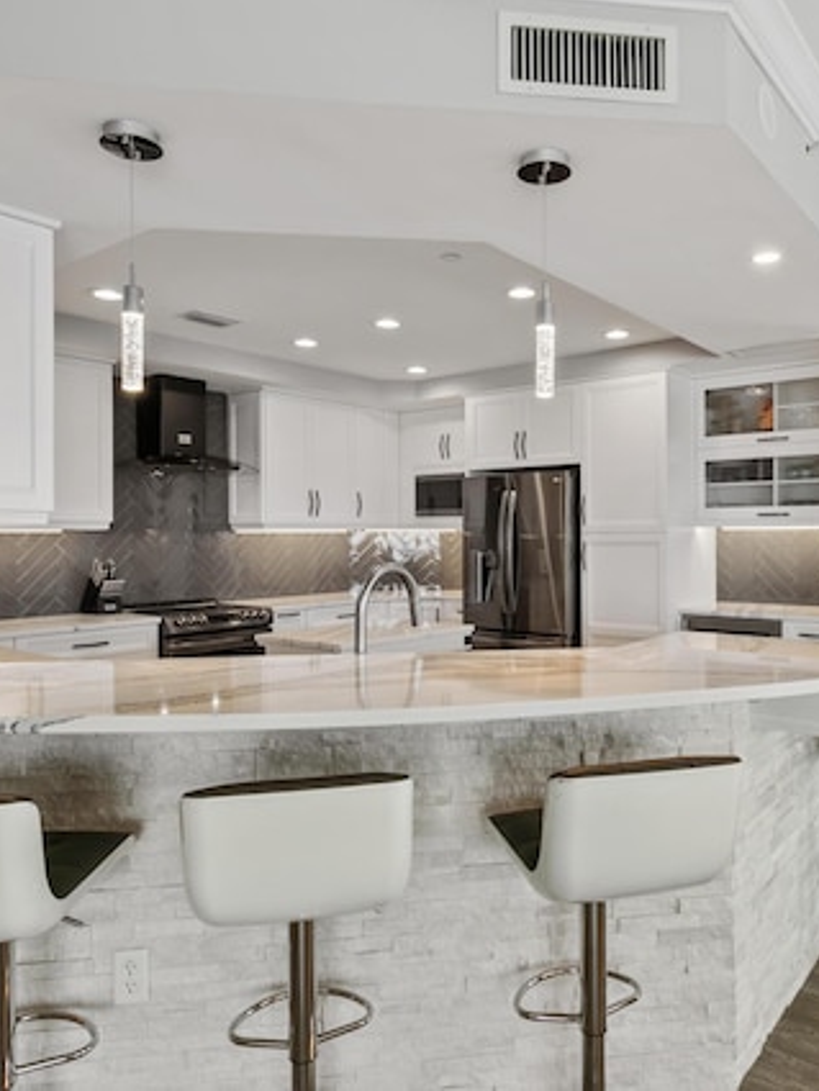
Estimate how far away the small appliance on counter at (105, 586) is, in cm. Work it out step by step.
Edge pixels: (102, 558), (102, 614)
Real span ≈ 31.8 cm
Span in the image = 614 - 558 = 56 px
Focal length ≈ 810 px
Depth = focal length * real span / span in the image = 810 * 31.8 / 56 = 460.0 cm
